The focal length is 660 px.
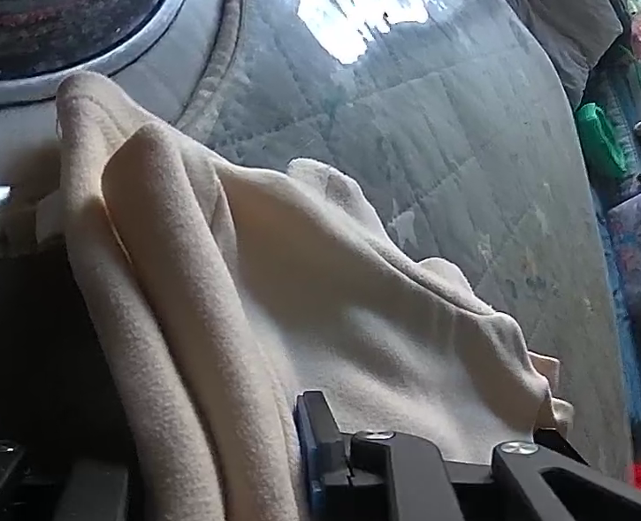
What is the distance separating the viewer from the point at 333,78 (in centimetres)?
28.6

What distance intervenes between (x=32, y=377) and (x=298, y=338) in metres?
0.076

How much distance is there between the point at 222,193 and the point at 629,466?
1.607ft

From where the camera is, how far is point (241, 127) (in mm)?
223

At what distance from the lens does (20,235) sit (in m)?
0.146

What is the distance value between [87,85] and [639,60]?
2.677m

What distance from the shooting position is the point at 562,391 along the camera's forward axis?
15.93 inches

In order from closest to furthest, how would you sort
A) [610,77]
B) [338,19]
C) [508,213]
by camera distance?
[338,19], [508,213], [610,77]

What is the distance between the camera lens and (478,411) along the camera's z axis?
0.243 metres

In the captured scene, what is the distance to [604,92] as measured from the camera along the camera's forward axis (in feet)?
7.612

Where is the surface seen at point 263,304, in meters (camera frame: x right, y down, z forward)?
(-0.015, 0.012, 0.177)

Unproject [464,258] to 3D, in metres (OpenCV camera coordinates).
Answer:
(0.075, -0.001, 0.336)

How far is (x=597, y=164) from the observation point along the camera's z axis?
6.794 ft

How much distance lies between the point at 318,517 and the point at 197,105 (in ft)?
0.464

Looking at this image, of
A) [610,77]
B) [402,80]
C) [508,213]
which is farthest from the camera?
[610,77]

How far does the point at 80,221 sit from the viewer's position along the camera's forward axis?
126 mm

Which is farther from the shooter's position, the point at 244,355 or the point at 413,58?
the point at 413,58

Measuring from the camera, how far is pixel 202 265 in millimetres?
124

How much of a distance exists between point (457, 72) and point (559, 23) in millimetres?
1924

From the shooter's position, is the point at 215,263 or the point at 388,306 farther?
the point at 388,306

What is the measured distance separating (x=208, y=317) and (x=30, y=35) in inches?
4.24

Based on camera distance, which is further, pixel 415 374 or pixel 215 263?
pixel 415 374

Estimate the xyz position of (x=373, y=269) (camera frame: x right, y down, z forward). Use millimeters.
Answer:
(16, 3, 201)
